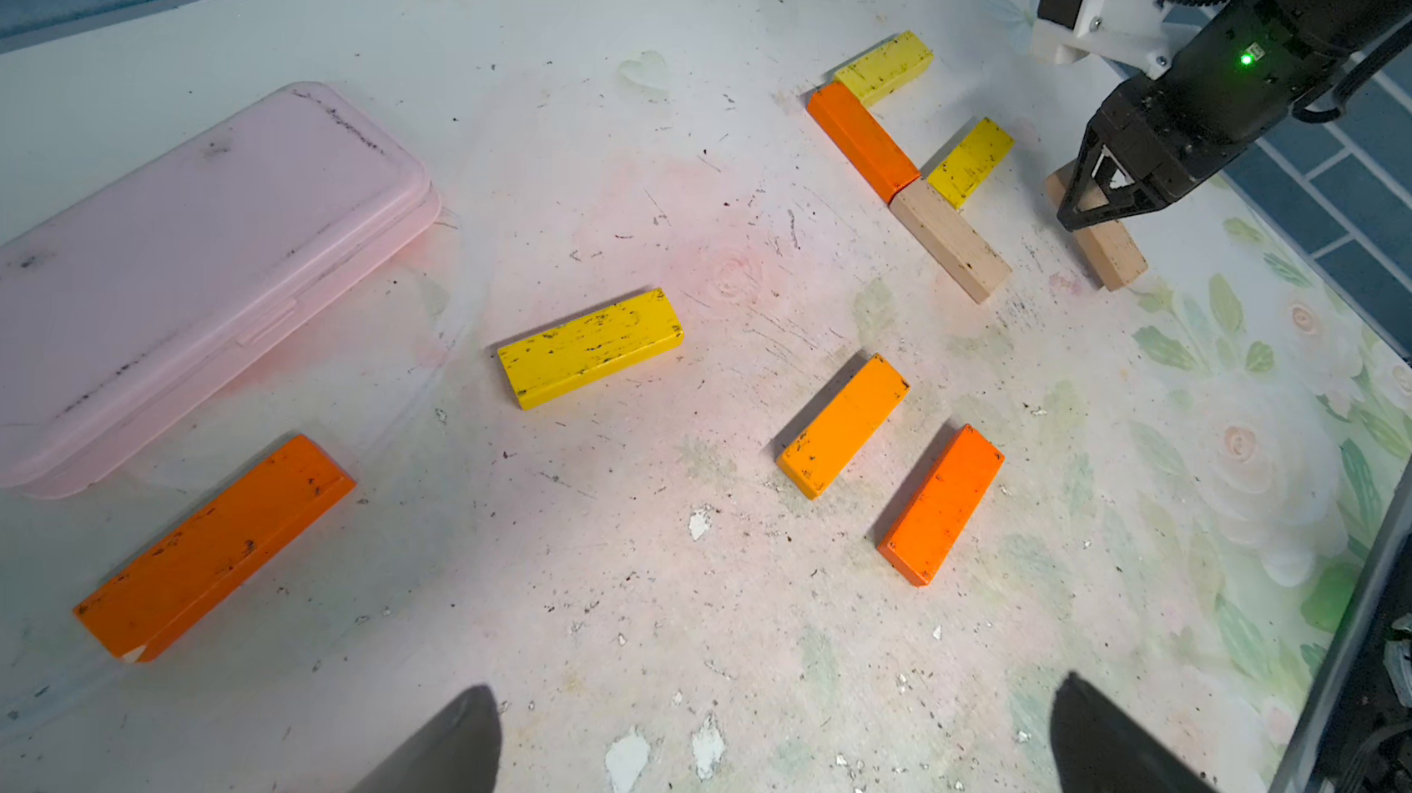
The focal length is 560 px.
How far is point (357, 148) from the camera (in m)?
0.277
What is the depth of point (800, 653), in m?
0.274
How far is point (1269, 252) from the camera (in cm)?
47.6
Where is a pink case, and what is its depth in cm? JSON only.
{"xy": [161, 283], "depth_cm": 23.7}
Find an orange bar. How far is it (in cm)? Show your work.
Pixel: (839, 113)
Edge pixels: (819, 89), (903, 188)
Apparent size = sqrt((903 - 819)^2 + (188 - 89)^2) = 130 px
True size ≈ 8.7 cm
Depth = focal length * true size / apparent size = 560 * 8.7 / 130 = 37.5 cm
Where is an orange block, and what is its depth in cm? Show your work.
Pixel: (222, 544)
Edge pixels: (190, 517), (242, 582)
Apparent size = sqrt((242 - 190)^2 + (582 - 517)^2) = 83 px
True size ≈ 3.2 cm
Depth = focal length * true size / apparent size = 560 * 3.2 / 83 = 21.6 cm
